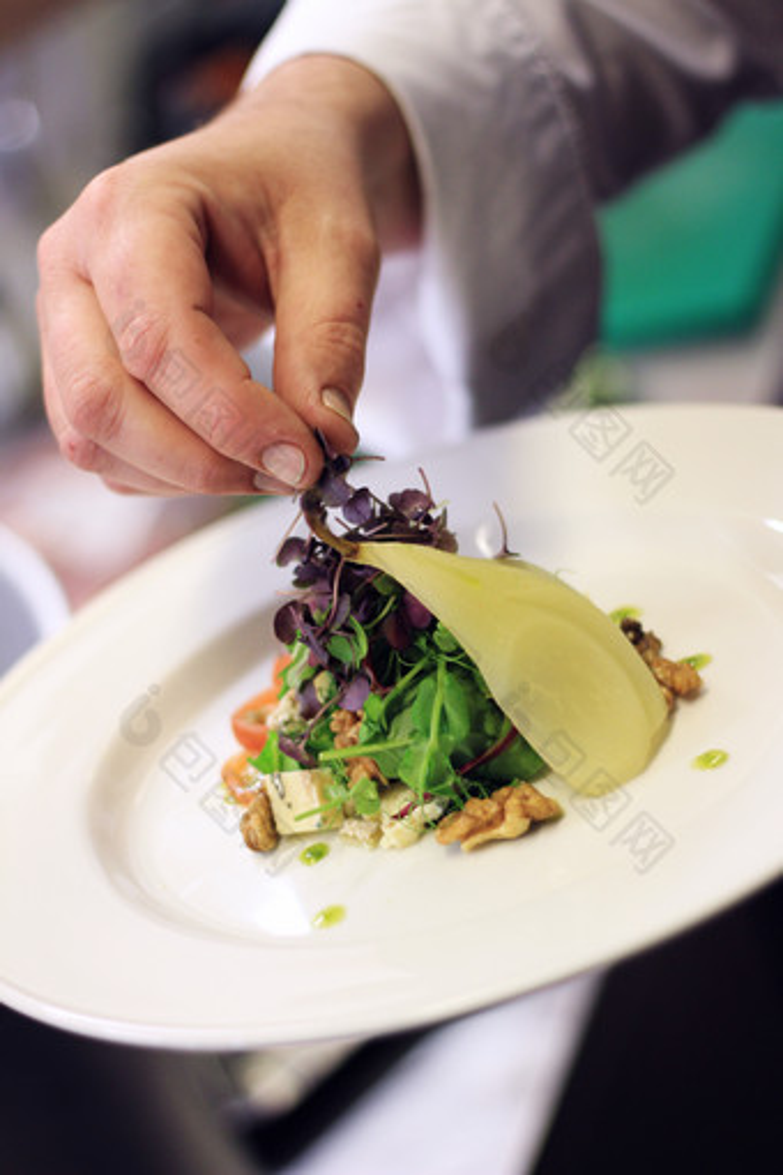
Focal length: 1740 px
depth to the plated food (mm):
500
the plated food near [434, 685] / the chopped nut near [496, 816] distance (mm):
47
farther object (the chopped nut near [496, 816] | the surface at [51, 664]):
surface at [51, 664]
